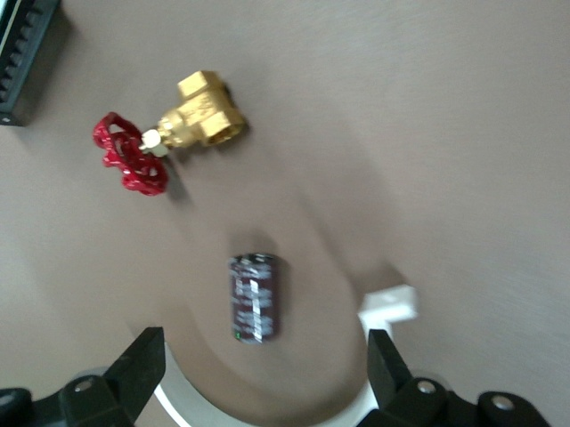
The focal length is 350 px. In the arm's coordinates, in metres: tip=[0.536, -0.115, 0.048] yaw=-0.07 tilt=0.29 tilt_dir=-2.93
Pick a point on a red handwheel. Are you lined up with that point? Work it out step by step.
Red handwheel: at (132, 160)
Spot straight below the gripper: (295, 302)
Offset right in the image ≈ -0.081 m
Offset up in the image ≈ 0.090 m
Image right, in the arm's axes = (cos(yaw), sin(yaw)) = (cos(-0.07), sin(-0.07)) = (0.998, -0.070)
Image up, in the arm's axes = (-sin(yaw), cos(yaw)) = (0.070, 0.998)
Move = offset right · image right + offset up · image up = -0.081 · (0.998, -0.070) + 0.090 · (0.070, 0.998) = (-0.075, 0.095) m
New position = tip + move = (0.536, -0.115) + (-0.075, 0.095) = (0.461, -0.020) m
Distance to move = √((-0.075)² + 0.095²) = 0.121 m
Lined up (within 0.02 m)? 0.121 ≥ 0.02, so no
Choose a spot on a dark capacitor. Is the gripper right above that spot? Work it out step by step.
Dark capacitor: at (256, 296)
Spot straight below the gripper: (295, 302)
Offset right in the image ≈ -0.016 m
Offset up in the image ≈ 0.013 m
Image right, in the arm's axes = (cos(yaw), sin(yaw)) = (cos(-0.07), sin(-0.07)) = (0.998, -0.070)
Image up, in the arm's axes = (-sin(yaw), cos(yaw)) = (0.070, 0.998)
Move = offset right · image right + offset up · image up = -0.016 · (0.998, -0.070) + 0.013 · (0.070, 0.998) = (-0.015, 0.014) m
New position = tip + move = (0.536, -0.115) + (-0.015, 0.014) = (0.521, -0.101) m
Distance to move = √((-0.015)² + 0.014²) = 0.021 m
Lined up (within 0.02 m)? 0.021 ≥ 0.02, so no
